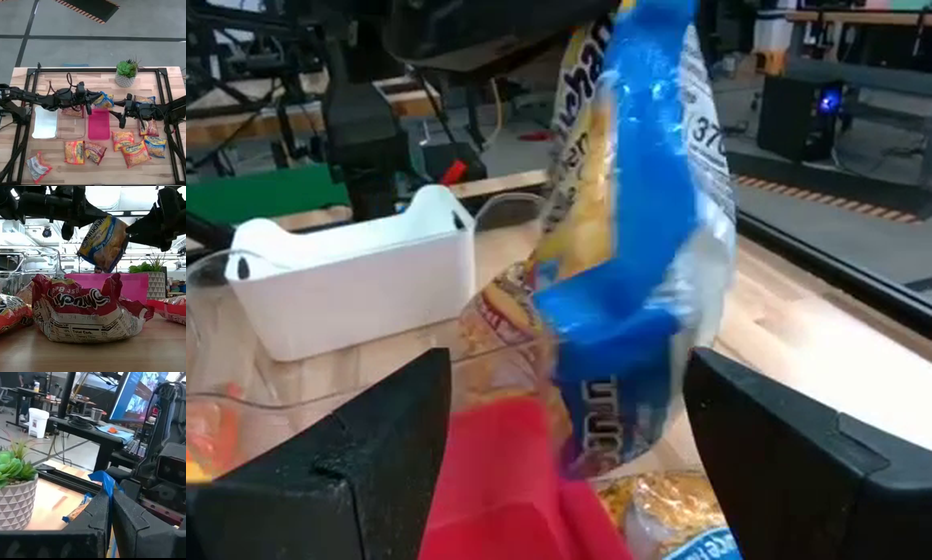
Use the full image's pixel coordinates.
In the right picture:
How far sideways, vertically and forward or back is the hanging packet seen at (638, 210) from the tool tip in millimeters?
Head 12 millimetres right, 33 millimetres up and 12 millimetres forward.
